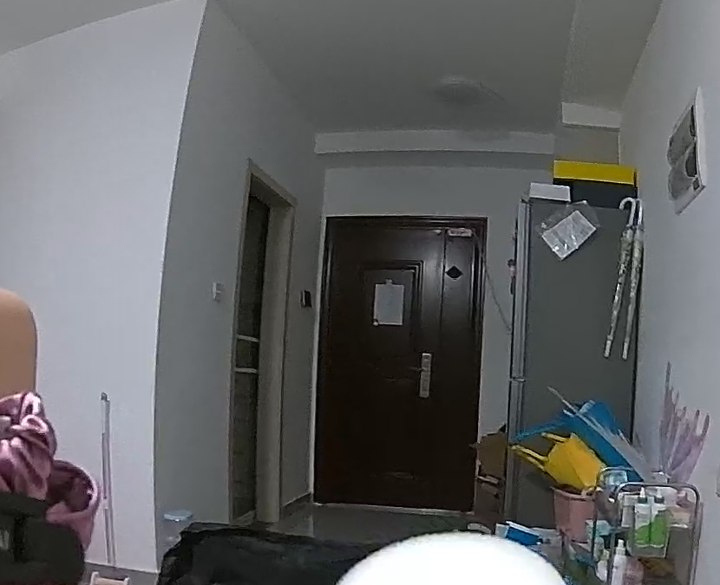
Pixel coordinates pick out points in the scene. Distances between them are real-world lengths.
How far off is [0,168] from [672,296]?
3134 millimetres

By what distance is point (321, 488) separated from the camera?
15.175ft

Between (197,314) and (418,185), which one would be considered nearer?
(197,314)

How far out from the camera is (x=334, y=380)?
15.425 ft

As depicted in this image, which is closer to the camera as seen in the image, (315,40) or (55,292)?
(55,292)

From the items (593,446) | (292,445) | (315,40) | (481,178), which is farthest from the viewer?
(481,178)

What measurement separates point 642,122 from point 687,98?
80.1cm

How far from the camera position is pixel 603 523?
1.80 meters

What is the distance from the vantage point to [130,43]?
2.87m

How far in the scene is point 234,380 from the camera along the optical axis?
352.8 centimetres

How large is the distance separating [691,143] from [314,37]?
2119mm

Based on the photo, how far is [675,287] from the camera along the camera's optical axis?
6.759 ft

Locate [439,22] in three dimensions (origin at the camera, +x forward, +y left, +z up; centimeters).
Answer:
(307.2, -34.6, 139.2)

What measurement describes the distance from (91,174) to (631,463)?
255.0cm

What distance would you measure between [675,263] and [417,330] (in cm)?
266.0

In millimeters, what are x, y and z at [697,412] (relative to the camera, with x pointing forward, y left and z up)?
(1693, -986, -318)

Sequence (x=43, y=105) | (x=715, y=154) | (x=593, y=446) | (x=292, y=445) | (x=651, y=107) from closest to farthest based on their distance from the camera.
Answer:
(x=715, y=154), (x=593, y=446), (x=651, y=107), (x=43, y=105), (x=292, y=445)

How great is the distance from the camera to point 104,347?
8.658 ft

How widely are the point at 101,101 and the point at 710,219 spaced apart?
261.3cm

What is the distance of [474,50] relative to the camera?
3.33m

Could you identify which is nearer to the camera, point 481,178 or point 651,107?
point 651,107

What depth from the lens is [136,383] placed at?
101.88 inches

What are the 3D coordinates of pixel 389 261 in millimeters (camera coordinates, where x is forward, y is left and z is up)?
(4745, -213, 229)
